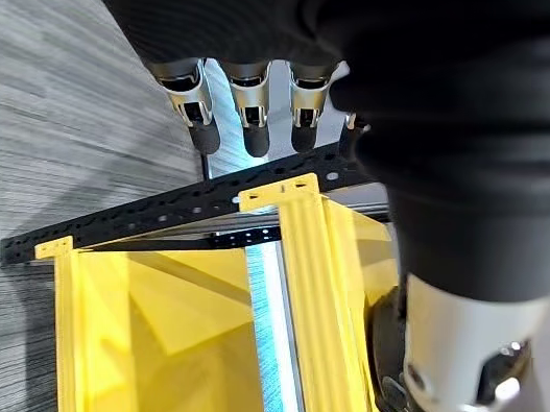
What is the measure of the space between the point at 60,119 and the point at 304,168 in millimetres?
624

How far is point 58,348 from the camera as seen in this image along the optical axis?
457mm

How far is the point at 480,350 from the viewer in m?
0.07

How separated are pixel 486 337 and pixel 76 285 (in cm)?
52.1

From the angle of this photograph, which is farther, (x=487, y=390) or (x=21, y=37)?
(x=21, y=37)

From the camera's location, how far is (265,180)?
337 millimetres

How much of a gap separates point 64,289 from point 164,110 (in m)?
0.62

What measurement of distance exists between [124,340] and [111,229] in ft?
0.65

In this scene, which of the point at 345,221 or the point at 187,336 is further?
the point at 187,336

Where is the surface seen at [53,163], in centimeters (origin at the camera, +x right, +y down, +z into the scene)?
(-44.8, -8.6, 66.6)

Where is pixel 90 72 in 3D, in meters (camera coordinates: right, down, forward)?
(-0.425, -0.306, 0.772)

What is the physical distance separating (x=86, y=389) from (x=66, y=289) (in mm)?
143

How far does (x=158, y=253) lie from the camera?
23.57 inches

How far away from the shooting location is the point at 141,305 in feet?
1.79

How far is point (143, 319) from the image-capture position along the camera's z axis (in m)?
0.54

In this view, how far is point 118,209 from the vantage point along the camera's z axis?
1.414 feet

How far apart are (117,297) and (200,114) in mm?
459

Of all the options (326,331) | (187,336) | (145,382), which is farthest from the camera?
(187,336)

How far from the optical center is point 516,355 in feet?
0.23

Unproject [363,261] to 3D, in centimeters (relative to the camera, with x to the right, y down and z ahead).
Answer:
(10.9, 6.9, 40.2)

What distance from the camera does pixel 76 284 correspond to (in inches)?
18.15

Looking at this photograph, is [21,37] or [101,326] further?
[21,37]

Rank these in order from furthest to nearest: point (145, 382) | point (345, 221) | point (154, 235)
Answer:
point (145, 382) > point (154, 235) > point (345, 221)
